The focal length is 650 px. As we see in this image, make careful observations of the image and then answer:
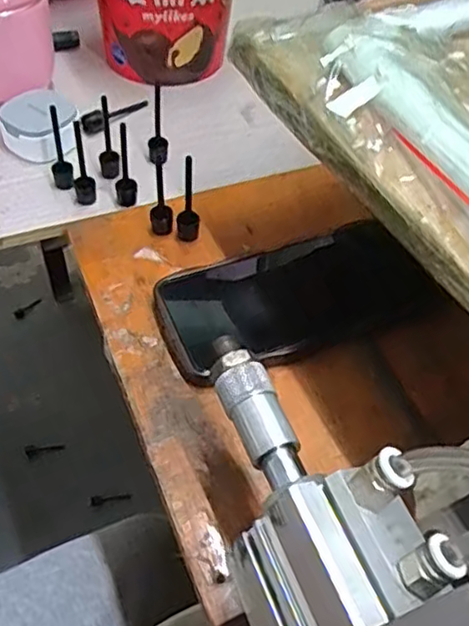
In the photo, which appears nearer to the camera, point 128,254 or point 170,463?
point 170,463

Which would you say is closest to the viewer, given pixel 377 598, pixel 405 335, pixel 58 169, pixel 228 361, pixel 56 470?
pixel 377 598

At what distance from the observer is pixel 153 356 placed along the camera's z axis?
0.373 m

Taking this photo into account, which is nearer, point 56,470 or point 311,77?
point 311,77

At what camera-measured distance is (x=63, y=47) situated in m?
0.570

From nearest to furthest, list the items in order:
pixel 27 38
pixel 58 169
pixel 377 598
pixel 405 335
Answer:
pixel 377 598 < pixel 405 335 < pixel 58 169 < pixel 27 38

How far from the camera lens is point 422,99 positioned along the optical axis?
286mm

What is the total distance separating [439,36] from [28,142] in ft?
0.934

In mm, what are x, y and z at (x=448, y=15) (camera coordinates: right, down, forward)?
(111, -154, 338)

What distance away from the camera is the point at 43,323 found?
1.246 m

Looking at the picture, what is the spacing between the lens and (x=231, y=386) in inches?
10.93

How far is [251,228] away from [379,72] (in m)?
0.161

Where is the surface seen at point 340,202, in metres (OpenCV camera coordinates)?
(0.074, -0.077, 0.455)

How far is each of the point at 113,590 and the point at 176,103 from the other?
379 millimetres

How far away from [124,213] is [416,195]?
0.774 ft

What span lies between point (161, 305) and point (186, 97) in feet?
0.774

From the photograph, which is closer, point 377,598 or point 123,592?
point 377,598

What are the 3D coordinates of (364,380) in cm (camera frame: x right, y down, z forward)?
(7.4, 3.8, 37.2)

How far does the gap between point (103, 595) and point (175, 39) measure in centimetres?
42.4

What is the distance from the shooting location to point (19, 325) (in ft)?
4.075

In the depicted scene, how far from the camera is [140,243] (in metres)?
0.427

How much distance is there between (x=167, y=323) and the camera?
37.5 cm

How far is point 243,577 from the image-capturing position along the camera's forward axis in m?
0.243
